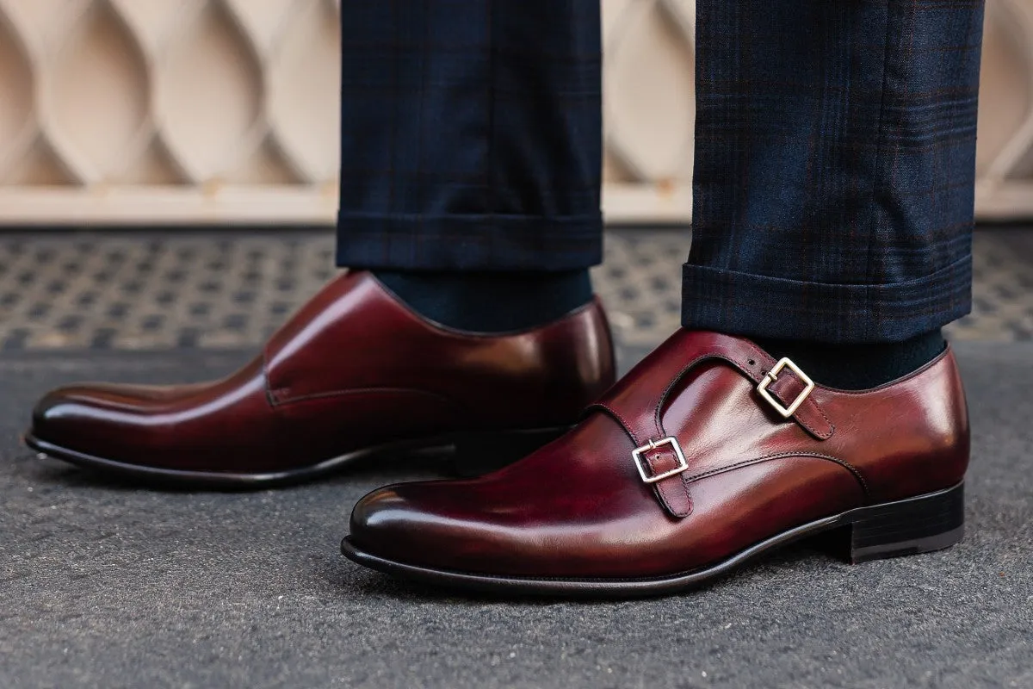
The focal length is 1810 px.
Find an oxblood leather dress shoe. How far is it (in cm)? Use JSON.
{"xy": [693, 481], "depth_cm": 82.0}
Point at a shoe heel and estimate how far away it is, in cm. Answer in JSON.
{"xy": [908, 526], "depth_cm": 86.2}
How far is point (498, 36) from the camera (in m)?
0.94
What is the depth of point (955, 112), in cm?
83.4
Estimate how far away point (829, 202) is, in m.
0.81
